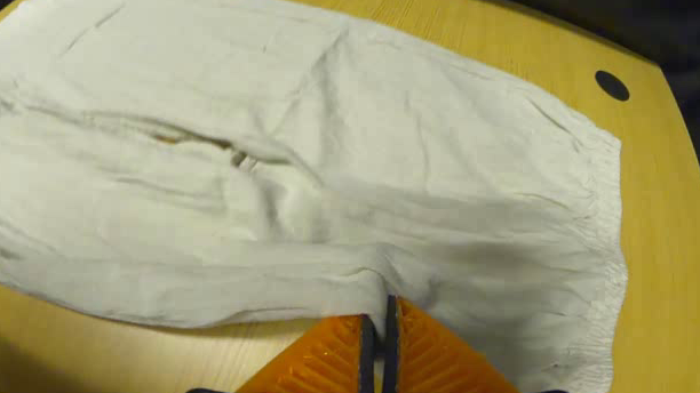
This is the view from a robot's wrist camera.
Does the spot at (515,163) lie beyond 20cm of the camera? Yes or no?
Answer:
Yes.
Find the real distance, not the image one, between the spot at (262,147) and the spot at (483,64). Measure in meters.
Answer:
0.208m.
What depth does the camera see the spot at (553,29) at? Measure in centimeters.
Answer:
33.1cm.
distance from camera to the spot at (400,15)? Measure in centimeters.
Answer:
30.4cm.
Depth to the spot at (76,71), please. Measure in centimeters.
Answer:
23.6cm.
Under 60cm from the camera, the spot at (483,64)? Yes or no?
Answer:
Yes.
